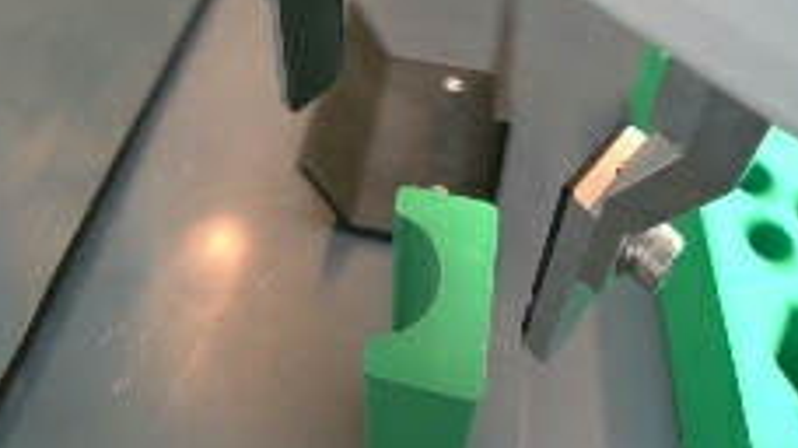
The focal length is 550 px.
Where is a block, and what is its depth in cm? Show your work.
Pixel: (425, 383)
Endpoints: (365, 353), (485, 377)
Size in pixels = √((485 − 365)² + (377 − 353)²) = 122 px
Actual size ≈ 3.6 cm
Depth = focal length × actual size / size in pixels = 550 × 3.6 / 122 = 16.2 cm
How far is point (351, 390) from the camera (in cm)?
27.1
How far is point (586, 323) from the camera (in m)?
0.29
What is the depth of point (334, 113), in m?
0.32
